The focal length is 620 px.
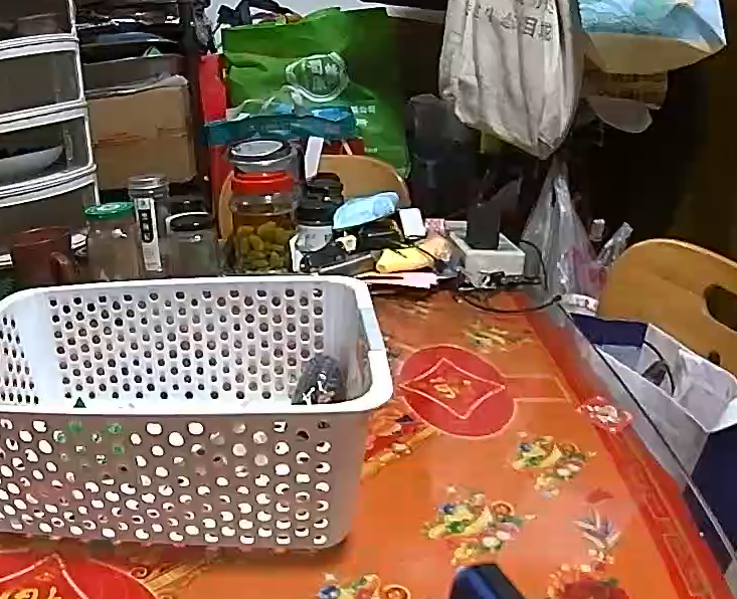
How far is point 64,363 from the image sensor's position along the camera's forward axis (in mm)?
507

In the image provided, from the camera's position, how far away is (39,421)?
1.005 ft

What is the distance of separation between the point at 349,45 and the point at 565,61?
503mm

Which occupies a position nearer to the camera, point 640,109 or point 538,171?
point 640,109

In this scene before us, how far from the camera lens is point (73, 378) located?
510mm

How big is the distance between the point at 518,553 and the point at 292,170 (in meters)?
0.612

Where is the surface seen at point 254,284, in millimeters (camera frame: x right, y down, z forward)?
(-93, -12, 505)

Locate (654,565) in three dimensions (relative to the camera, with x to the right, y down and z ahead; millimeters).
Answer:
(220, 175, 386)

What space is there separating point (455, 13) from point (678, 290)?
551mm

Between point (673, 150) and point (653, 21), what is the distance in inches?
16.81

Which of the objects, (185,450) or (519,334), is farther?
(519,334)

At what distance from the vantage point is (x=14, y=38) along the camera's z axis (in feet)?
2.368

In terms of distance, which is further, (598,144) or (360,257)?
(598,144)

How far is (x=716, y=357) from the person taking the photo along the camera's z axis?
763 millimetres

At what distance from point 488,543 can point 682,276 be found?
0.595 m

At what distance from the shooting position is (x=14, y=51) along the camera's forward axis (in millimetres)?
669

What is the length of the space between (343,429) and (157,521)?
135 mm

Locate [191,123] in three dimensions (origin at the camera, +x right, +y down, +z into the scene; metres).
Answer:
(-0.348, -0.374, 1.216)

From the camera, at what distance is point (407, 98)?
4.571 ft

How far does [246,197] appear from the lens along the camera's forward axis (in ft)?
2.699

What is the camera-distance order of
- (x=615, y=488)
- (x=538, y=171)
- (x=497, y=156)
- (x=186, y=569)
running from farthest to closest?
(x=497, y=156), (x=538, y=171), (x=615, y=488), (x=186, y=569)

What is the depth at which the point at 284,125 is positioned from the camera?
1.257 metres

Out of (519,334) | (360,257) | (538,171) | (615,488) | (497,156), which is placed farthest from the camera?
(497,156)
